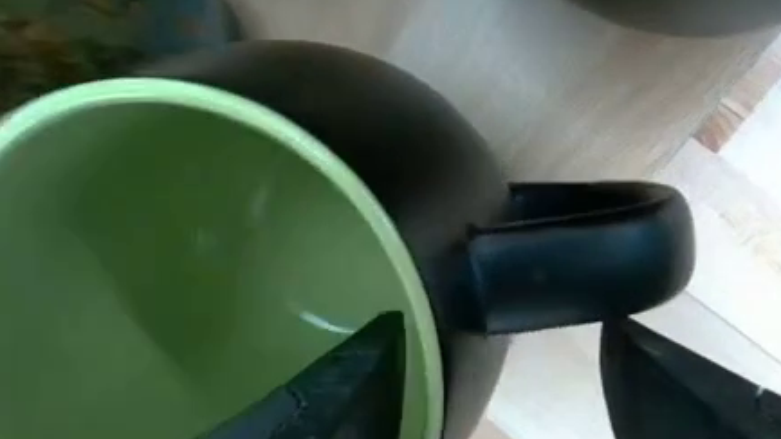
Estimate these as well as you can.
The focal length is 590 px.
How far does the hand have to reach forward to get level with the green mug in cm? No need to be exact. Don't use digits. -> four centimetres
How far is the green mug displaced sideways from the gripper fingers in cm? No need to be exact. Don't use digits. -> left: eight centimetres
Robot, is the handle under 1 centimetre from your finger tips? -> no
